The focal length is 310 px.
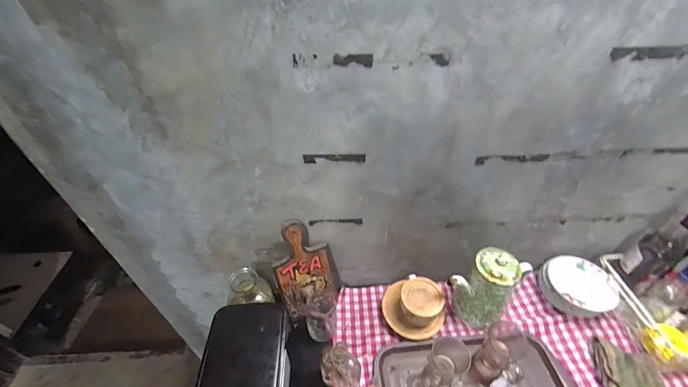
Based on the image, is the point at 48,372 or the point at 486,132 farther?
the point at 48,372

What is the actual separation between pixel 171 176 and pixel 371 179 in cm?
41.1

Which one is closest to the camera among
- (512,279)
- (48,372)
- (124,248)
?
(512,279)

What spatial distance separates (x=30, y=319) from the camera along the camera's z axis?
1843 millimetres

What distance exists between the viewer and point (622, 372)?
0.671 m

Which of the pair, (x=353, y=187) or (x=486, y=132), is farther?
(x=353, y=187)

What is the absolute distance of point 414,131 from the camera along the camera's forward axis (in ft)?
1.883

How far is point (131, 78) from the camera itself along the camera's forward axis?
50.3cm

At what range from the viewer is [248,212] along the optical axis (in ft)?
2.297

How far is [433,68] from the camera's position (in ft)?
1.644

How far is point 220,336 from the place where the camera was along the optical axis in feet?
1.815

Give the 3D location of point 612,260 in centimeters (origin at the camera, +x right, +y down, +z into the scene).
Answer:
(69.9, 17.5, 81.6)

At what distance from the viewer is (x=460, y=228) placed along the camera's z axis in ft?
2.536

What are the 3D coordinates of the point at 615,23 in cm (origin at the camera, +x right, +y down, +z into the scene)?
(40.3, -25.2, 46.4)

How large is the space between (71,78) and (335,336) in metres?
0.742

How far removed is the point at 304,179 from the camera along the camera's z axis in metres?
0.649

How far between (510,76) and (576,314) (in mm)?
643

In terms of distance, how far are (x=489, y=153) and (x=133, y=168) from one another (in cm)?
70.7

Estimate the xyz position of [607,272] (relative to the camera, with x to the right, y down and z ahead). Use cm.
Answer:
(67.6, 20.4, 80.4)

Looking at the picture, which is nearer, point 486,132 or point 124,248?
point 486,132

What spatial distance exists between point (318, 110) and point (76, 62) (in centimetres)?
37.1

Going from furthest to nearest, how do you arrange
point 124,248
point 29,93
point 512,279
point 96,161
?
point 124,248, point 512,279, point 96,161, point 29,93

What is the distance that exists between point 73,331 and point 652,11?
9.203ft
